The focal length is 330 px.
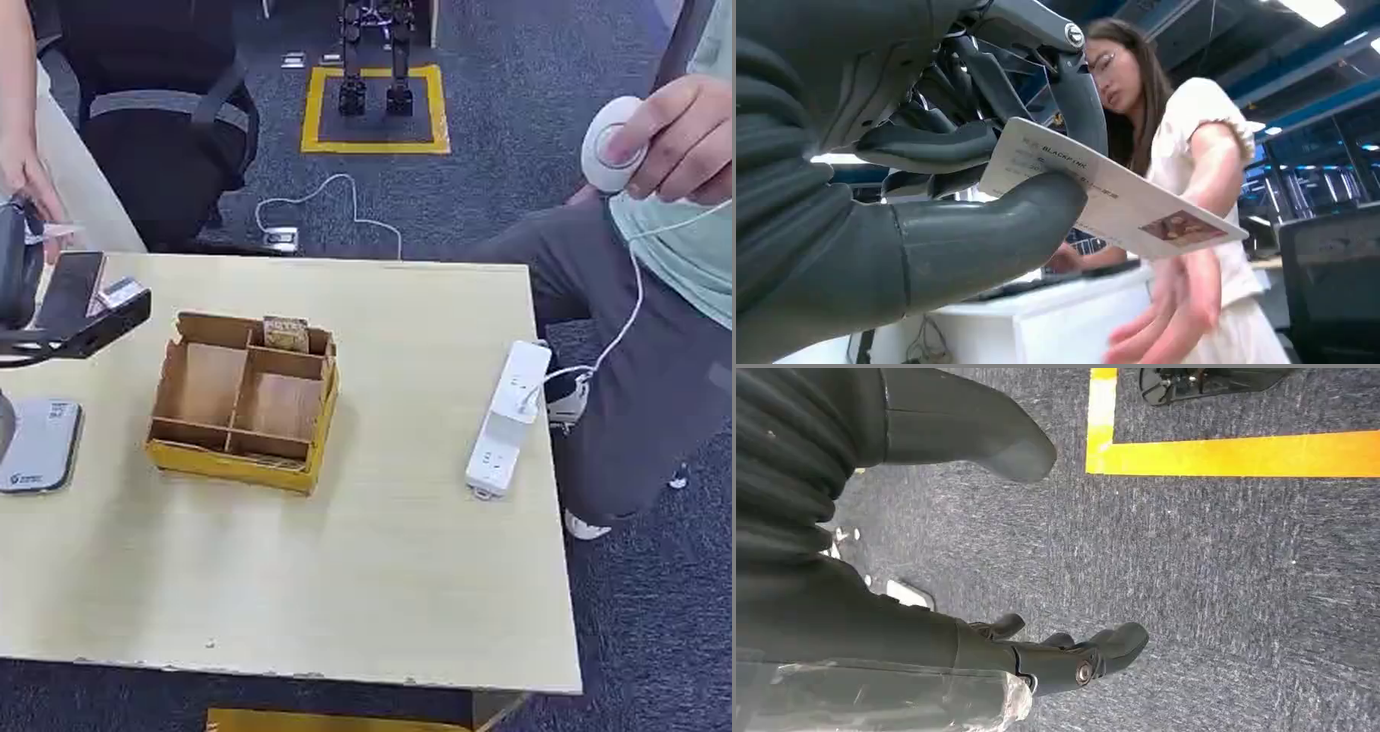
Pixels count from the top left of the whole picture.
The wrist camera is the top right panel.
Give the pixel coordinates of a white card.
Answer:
[1117,193]

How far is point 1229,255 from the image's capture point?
0.60m

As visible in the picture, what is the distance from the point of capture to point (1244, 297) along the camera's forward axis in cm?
56.1

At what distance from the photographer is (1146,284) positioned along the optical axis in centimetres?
42.2
